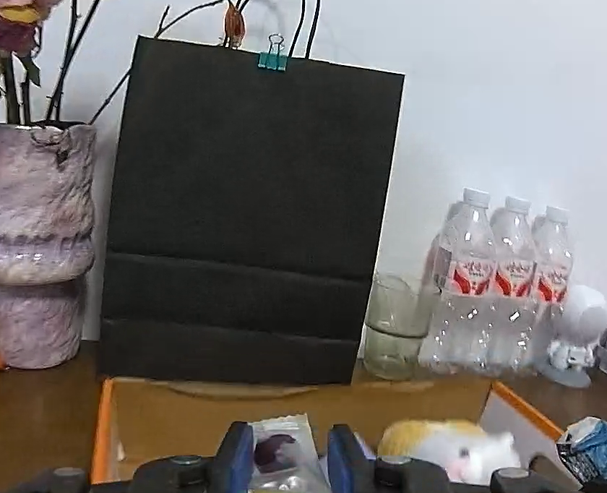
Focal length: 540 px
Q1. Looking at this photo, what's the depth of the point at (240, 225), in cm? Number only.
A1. 49.9

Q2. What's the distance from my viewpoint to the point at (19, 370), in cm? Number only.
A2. 48.2

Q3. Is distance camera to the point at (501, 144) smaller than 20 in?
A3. no

